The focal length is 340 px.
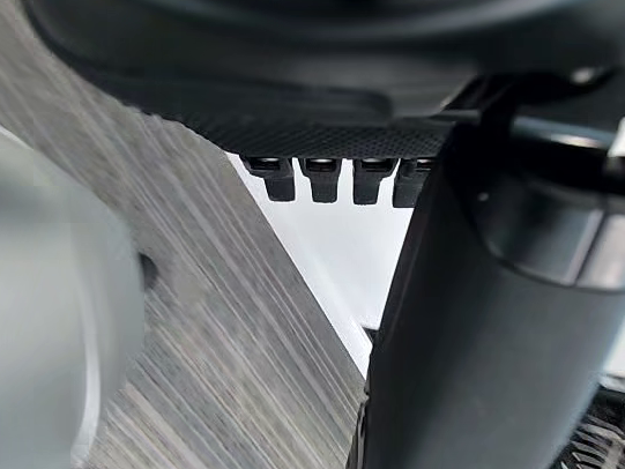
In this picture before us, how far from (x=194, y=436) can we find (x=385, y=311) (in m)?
0.65

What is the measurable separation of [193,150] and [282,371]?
0.43 meters

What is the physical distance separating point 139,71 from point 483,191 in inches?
1.83

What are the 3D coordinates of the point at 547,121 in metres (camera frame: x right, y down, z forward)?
(0.030, -0.014, 0.042)

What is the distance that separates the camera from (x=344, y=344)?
0.73m

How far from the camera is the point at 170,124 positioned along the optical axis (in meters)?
0.60

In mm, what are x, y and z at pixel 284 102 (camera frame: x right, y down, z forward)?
(-4, -19, 53)

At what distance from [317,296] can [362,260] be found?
0.711ft

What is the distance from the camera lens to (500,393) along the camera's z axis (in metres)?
0.04

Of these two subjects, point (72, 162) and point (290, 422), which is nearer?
point (72, 162)

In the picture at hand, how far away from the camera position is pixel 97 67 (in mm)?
50

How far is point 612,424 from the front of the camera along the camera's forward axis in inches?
12.70

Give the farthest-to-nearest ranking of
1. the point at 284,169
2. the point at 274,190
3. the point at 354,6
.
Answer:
1. the point at 274,190
2. the point at 284,169
3. the point at 354,6

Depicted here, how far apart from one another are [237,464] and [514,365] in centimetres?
71.0

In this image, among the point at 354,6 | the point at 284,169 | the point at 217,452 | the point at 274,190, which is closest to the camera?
the point at 354,6

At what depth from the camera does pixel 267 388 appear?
643 mm

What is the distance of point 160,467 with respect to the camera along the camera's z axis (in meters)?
0.56

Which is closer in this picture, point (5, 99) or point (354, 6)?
point (354, 6)

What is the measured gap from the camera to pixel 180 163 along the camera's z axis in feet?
1.99

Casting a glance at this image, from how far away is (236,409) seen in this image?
0.61 meters

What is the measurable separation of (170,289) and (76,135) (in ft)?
0.84

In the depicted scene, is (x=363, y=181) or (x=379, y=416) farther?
(x=363, y=181)

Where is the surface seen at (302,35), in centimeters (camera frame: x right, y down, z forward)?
(-0.1, -2.3, 4.2)
